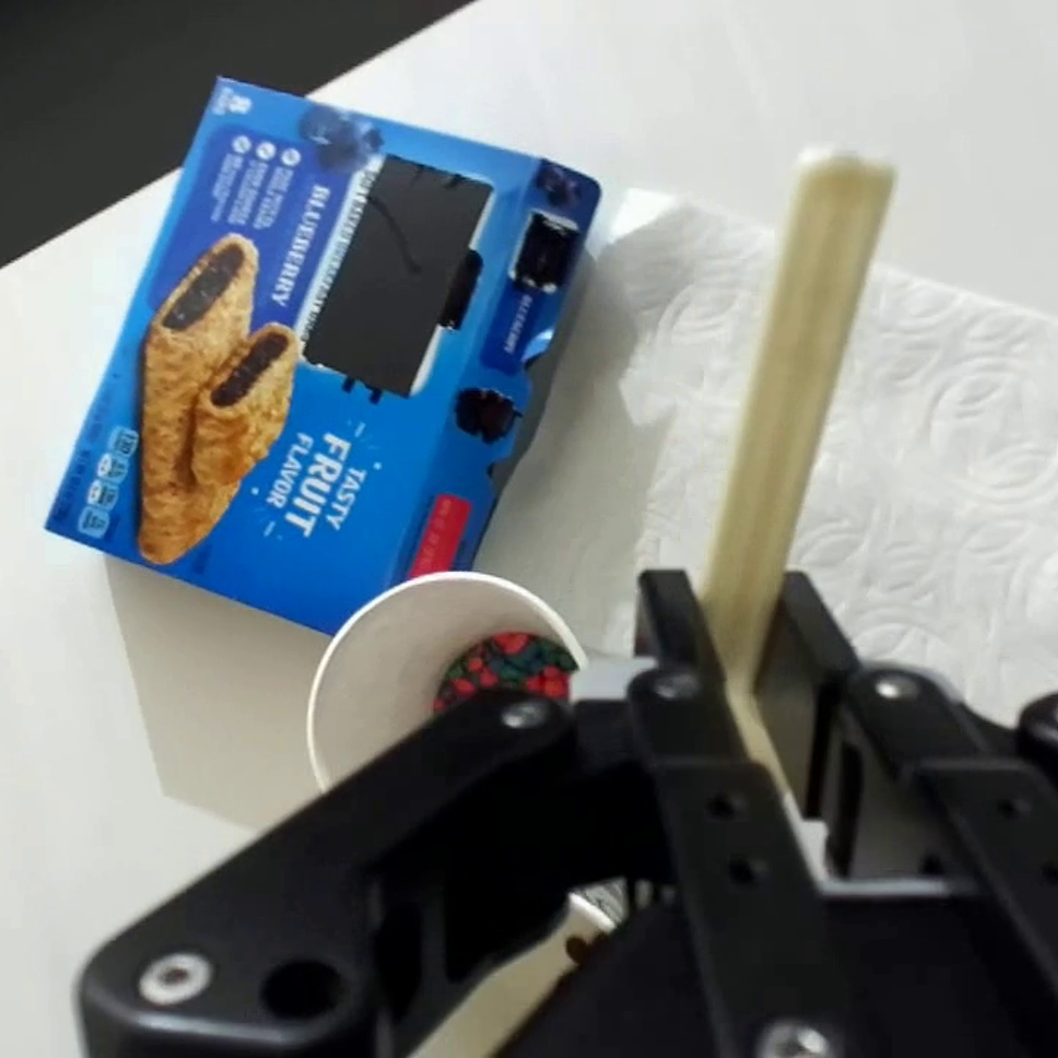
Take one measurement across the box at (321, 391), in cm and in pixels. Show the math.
Physical size ≈ 19.4 cm
Edges: (245, 602), (417, 128)
Size in pixels = √((417 − 245)² + (602 − 128)²) = 504 px
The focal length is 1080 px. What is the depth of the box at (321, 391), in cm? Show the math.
Depth = focal length × physical size ÷ size in pixels = 1080 × 19.4 ÷ 504 = 41.6 cm
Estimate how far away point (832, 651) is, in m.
0.140
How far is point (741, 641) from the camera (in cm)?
16.1
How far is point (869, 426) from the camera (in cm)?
41.1
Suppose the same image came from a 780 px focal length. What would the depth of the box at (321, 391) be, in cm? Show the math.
Depth = focal length × physical size ÷ size in pixels = 780 × 19.4 ÷ 504 = 30.0 cm
